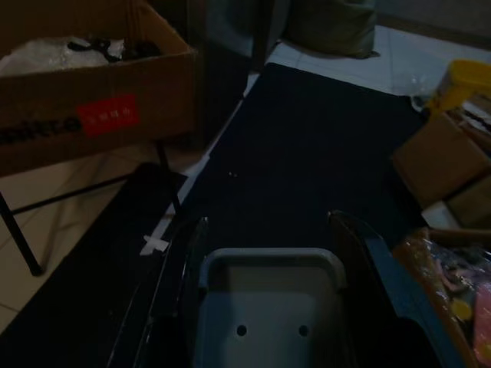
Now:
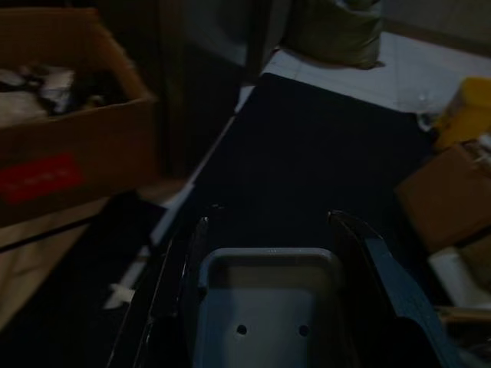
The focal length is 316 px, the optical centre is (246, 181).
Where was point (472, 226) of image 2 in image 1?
[457, 180]
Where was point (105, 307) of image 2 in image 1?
[141, 253]
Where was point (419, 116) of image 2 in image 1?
[412, 99]
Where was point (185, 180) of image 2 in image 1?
[202, 153]
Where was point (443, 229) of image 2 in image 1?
[433, 186]
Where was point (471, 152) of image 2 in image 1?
[455, 118]
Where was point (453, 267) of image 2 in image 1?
[442, 217]
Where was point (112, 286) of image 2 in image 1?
[145, 237]
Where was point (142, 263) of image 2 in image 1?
[169, 219]
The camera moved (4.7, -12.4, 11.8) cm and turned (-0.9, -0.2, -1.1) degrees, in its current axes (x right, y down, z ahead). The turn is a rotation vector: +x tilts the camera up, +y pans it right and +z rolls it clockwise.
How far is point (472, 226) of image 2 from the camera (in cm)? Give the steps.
In image 1: (457, 180)
Lens distortion: small
Without the rotation = (457, 180) rotated by (0.9, 0.2, 1.1) degrees = (459, 179)
Parallax in y = 179 - 226 = -47 px
Pixels from centre = 179 - 181 = -2 px
Depth = (focal length · move down - pixels from centre · move ahead) / parallax = (316 · (-12.4) - (-2) · 11.8) / (-47) = (-3918.4 - (-23.6)) / (-47) = -3894.8 / (-47) = 82.9 cm
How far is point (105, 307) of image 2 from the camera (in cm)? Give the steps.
In image 1: (141, 253)
Lens distortion: small
Without the rotation = (141, 253) rotated by (0.9, 0.2, 1.1) degrees = (141, 246)
Parallax in y = 246 - 307 = -61 px
Pixels from centre = 246 - 181 = 65 px
Depth = (focal length · move down - pixels from centre · move ahead) / parallax = (316 · (-12.4) - 65 · 11.8) / (-61) = (-3918.4 - 767) / (-61) = -4685.4 / (-61) = 76.8 cm
